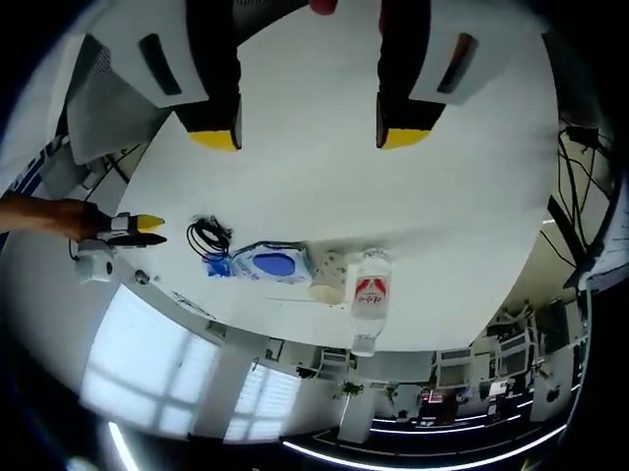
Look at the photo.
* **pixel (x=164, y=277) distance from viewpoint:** 102.4 centimetres
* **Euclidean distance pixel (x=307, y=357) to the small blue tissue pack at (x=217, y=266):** 315.1 centimetres
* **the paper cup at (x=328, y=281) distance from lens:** 32.9 centimetres
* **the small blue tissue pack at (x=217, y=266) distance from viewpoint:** 55.4 centimetres
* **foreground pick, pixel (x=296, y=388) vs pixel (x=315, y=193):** pixel (x=315, y=193)
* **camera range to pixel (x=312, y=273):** 43.2 centimetres
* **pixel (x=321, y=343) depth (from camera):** 102.8 centimetres
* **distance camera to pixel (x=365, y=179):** 25.1 centimetres
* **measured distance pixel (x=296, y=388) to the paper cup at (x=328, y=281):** 470.7 centimetres
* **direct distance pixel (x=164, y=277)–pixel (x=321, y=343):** 100.6 centimetres
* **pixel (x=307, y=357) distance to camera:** 304.1 centimetres
